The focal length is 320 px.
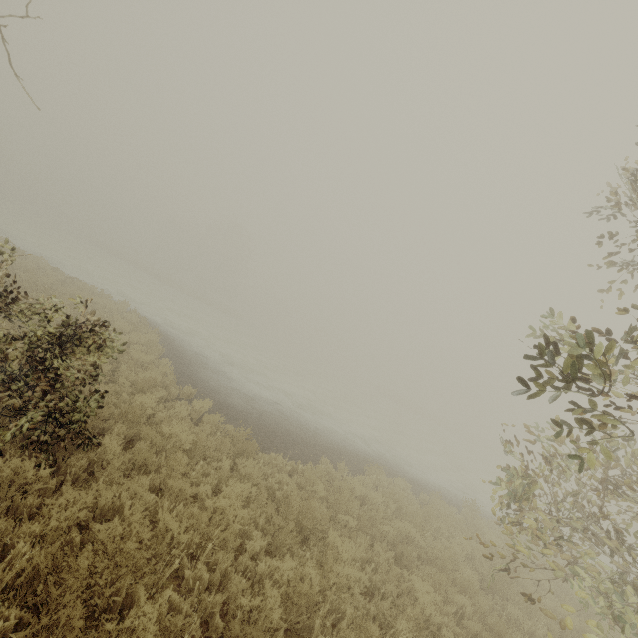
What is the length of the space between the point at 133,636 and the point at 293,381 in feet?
73.7

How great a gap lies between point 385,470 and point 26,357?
1330 centimetres

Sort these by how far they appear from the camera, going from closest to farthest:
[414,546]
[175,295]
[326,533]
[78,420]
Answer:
[78,420]
[326,533]
[414,546]
[175,295]

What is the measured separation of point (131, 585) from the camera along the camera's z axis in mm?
3609

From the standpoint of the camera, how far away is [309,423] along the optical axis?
15242 mm

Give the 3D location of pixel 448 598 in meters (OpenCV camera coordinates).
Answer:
(2.61, 5.65, 6.45)

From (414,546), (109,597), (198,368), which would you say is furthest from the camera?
(198,368)

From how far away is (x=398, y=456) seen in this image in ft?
59.6

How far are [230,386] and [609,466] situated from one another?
12.8m

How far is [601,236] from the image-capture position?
4.53 m

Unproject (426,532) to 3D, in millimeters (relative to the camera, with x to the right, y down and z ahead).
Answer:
(2701, 5389, 8039)

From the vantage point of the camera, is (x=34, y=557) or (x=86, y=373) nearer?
(x=34, y=557)

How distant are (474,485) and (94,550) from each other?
2339 centimetres

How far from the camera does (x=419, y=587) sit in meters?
6.11

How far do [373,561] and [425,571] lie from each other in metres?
1.26

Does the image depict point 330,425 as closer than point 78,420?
No

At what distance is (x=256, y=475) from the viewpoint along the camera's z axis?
6.90 metres

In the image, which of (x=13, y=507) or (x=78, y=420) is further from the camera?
(x=78, y=420)
